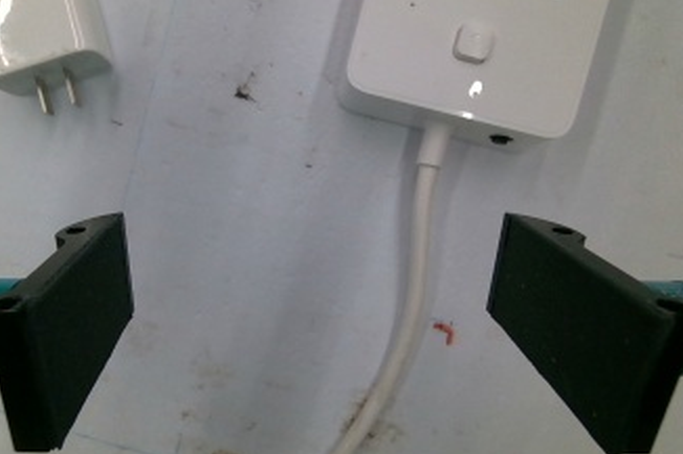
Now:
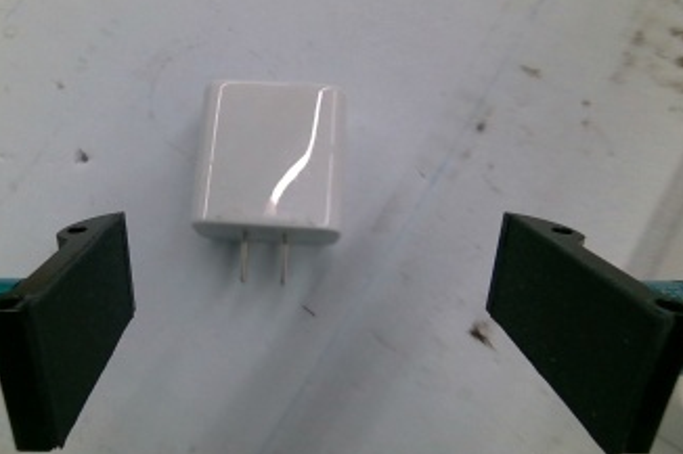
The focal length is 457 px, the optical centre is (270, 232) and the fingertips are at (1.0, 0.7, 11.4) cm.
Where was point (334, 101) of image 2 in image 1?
out of view
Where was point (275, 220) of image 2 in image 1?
[40, 57]
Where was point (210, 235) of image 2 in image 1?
[18, 91]
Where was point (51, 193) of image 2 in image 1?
out of view
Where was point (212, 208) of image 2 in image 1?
out of view
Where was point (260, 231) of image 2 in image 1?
[44, 73]
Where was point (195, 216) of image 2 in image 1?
out of view
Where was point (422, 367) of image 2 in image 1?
[206, 132]
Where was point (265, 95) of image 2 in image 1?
out of view
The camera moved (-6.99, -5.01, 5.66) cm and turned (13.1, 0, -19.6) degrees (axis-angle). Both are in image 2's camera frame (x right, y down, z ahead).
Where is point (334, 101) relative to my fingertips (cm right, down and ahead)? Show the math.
Match in image 1: out of view, so can't triangulate
Estimated depth ≈ 14.4 cm
Right of the camera = (x − centre x) × depth ÷ focal length = (334 − 270) × 14.4 ÷ 457 = 2.0 cm
Down from the camera = (y − centre y) × depth ÷ focal length = (101 − 232) × 14.4 ÷ 457 = -4.1 cm
From the fingertips = (right, down, depth) − fingertips = (2.0, -4.1, 14.4) − (1.0, 0.7, 11.4) = (1.0, -4.8, 3.0) cm
Between the fingers? no
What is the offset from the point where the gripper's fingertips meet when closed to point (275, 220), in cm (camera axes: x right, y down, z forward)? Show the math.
Match in image 1: (40, 57)
Lens distortion: small
Corrected for the turn = (40, 57) rotated by (-13.1, 0, 19.6) degrees = (107, 107)
Shift in x = 107 − 275 = -168 px
Pixels from centre = 107 − 270 = -163 px
Depth = (focal length × move right − pixels from centre × move ahead) ÷ shift = (457 × (-6.99) − (-163) × 5.66) ÷ (-168) = (-3194.43 − (-922.58)) ÷ (-168) = -2271.85 ÷ (-168) = 13.5 cm
Right of the camera = (x − centre x) × depth ÷ focal length = (275 − 270) × 13.5 ÷ 457 = 0.1 cm
Down from the camera = (y − centre y) × depth ÷ focal length = (220 − 232) × 13.5 ÷ 457 = -0.4 cm
From the fingertips = (right, down, depth) − fingertips = (0.1, -0.4, 13.5) − (1.0, 0.7, 11.4) = (-0.9, -1.1, 2.1) cm
Between the fingers? no
